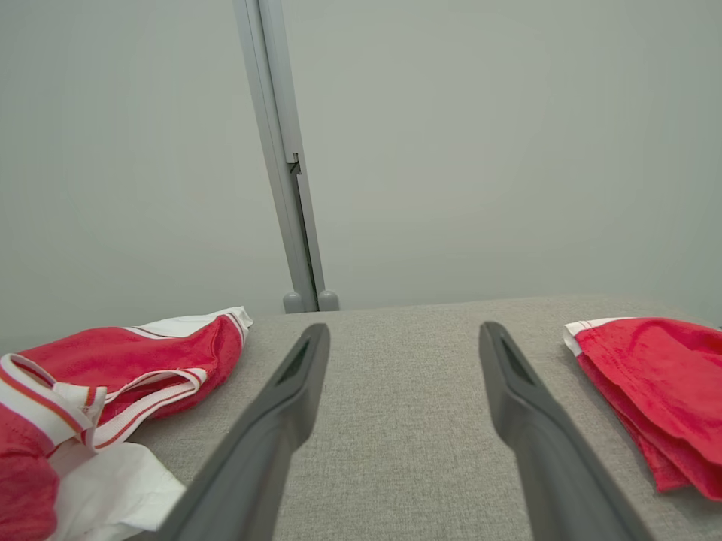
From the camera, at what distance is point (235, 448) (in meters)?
0.074

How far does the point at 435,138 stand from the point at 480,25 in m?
0.175

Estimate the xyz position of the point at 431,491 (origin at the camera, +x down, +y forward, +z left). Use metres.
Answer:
(0.124, 0.204, -0.039)

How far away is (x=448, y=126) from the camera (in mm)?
599

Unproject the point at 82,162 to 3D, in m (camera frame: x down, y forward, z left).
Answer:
(-0.182, 0.656, 0.469)

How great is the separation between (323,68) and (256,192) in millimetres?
234

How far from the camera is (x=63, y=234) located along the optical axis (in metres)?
0.715

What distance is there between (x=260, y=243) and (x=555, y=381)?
0.564 meters

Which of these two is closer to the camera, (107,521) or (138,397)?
(107,521)

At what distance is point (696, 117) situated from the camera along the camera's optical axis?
1.850ft

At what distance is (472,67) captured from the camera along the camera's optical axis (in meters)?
0.560

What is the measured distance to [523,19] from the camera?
528 millimetres

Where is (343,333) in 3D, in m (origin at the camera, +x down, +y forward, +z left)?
(0.063, 0.375, 0.017)

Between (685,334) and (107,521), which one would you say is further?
(685,334)

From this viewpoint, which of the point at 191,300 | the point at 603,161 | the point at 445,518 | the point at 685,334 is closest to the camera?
the point at 445,518

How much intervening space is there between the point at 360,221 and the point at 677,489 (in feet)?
1.848

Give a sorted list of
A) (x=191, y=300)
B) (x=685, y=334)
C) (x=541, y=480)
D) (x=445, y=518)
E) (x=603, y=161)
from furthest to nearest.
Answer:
1. (x=191, y=300)
2. (x=603, y=161)
3. (x=685, y=334)
4. (x=445, y=518)
5. (x=541, y=480)

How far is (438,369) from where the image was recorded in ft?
0.987

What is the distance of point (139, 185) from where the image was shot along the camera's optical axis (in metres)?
0.669

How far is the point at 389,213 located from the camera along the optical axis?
0.668 m

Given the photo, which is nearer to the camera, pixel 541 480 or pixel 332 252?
pixel 541 480

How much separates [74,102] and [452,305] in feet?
2.192

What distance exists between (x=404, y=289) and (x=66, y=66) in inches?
25.97
